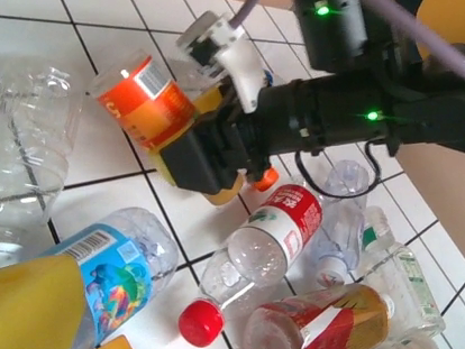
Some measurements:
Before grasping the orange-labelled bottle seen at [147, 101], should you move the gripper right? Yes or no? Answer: No.
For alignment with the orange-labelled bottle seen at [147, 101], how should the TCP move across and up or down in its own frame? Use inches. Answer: 4.6 in left, then 2.8 in down.
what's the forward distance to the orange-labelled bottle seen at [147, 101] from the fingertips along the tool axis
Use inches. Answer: ~9.7 in.
